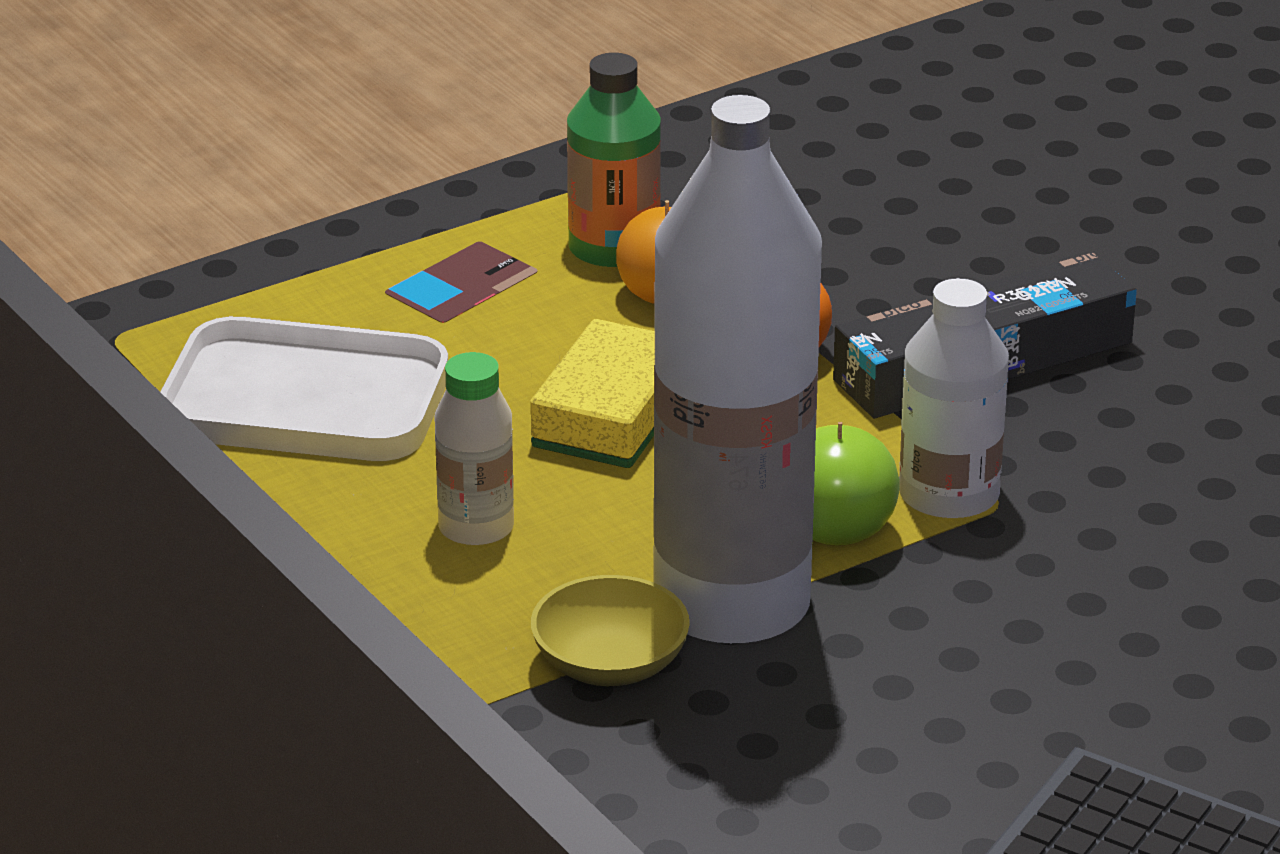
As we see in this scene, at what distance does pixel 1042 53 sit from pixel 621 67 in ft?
1.367

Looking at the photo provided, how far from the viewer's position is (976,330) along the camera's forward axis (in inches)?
85.07

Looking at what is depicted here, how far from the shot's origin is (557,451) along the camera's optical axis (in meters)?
2.265

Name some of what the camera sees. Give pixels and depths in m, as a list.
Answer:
- tray (309,387): 2.319 m
- sponge (599,397): 2.254 m

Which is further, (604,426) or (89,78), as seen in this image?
(89,78)

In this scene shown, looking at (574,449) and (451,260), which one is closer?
(574,449)

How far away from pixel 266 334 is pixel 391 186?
58.67 inches

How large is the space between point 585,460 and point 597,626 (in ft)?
0.562

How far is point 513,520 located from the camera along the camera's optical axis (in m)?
2.202

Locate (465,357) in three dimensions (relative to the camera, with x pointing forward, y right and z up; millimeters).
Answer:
(2155, -98, 39)

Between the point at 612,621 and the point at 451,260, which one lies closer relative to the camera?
the point at 612,621

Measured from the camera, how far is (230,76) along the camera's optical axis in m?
4.030

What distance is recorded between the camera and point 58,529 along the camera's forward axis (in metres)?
1.553

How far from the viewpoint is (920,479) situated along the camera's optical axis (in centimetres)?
220.4

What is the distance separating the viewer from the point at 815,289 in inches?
79.35

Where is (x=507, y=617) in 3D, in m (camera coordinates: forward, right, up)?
(2.131, -0.074, -0.106)

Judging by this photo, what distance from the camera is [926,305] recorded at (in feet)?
7.638

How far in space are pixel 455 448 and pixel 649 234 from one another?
27.6 cm
